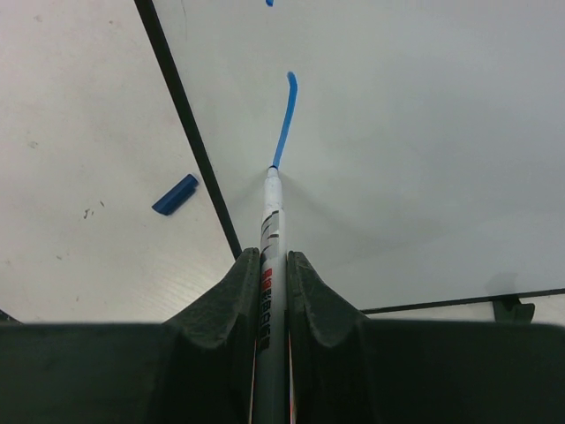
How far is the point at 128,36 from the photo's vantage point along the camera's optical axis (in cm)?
34.1

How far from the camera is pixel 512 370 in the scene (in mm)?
30

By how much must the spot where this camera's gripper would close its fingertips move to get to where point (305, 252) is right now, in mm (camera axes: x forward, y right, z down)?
(77, 17, 6)

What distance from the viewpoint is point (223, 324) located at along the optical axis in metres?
0.077

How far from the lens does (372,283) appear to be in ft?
0.841

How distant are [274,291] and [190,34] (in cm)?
9.2

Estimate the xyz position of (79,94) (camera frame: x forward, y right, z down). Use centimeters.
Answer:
(34.0, -18.2, -10.5)

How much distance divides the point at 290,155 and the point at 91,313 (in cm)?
24.5

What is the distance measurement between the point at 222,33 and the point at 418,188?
0.118m

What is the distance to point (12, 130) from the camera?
0.343 m

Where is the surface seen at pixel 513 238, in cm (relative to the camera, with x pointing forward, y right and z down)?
(22.6, 13.7, 1.6)

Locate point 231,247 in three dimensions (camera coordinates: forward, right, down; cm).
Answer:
(21.9, -2.9, 2.0)

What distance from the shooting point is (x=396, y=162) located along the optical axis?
179 millimetres

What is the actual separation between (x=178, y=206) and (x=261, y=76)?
7.84 inches

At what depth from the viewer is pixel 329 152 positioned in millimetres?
172

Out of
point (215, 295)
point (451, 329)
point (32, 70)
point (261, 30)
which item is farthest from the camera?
point (32, 70)

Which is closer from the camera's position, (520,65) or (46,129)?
(520,65)

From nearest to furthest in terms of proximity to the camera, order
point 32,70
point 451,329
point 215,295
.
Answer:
point 451,329, point 215,295, point 32,70

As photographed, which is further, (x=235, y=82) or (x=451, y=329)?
(x=235, y=82)

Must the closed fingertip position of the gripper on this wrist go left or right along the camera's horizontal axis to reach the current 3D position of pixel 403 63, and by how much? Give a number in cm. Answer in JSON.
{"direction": "right", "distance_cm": 4.9}

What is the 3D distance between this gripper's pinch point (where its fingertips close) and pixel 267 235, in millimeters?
12

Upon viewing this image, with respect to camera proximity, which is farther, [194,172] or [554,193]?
[194,172]

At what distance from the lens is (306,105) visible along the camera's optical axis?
0.154 m

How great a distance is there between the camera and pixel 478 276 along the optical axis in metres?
0.255

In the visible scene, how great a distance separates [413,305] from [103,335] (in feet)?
0.904

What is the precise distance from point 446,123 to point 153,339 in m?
0.161

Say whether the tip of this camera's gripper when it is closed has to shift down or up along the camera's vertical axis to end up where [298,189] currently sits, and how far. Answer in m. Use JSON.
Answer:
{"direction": "up", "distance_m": 0.029}
